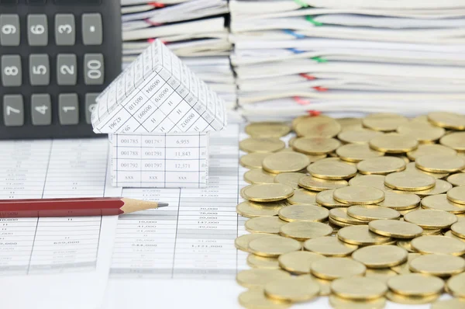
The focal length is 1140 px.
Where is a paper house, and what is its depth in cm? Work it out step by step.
Pixel: (159, 122)
Edge pixels: (153, 43), (163, 187)
Size in pixels = √((163 − 153)² + (187 − 43)²) = 144 px
Physical size ≈ 6.1 cm
Depth = focal length × physical size ÷ size in pixels = 1140 × 6.1 ÷ 144 = 48.3 cm
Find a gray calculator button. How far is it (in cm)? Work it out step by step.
Pixel: (41, 109)
Edge pixels: (40, 94), (43, 125)
Size in pixels = √((43 − 40)² + (125 − 94)²) = 31 px
Physical size ≈ 1.4 cm
Depth = focal length × physical size ÷ size in pixels = 1140 × 1.4 ÷ 31 = 51.5 cm
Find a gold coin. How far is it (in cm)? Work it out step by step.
Pixel: (358, 288)
Edge pixels: (331, 286), (387, 289)
Size in pixels = √((387 − 331)² + (289 − 286)²) = 56 px
Physical size ≈ 2.0 cm
Depth = focal length × physical size ÷ size in pixels = 1140 × 2.0 ÷ 56 = 40.7 cm
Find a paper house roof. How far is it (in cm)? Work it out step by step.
Pixel: (158, 98)
Edge pixels: (96, 98), (220, 98)
Size in pixels = 220 − 96 = 124 px
Physical size ≈ 5.2 cm
Depth = focal length × physical size ÷ size in pixels = 1140 × 5.2 ÷ 124 = 47.8 cm
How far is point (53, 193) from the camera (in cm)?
48.3
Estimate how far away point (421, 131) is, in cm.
53.3
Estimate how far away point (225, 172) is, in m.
0.504
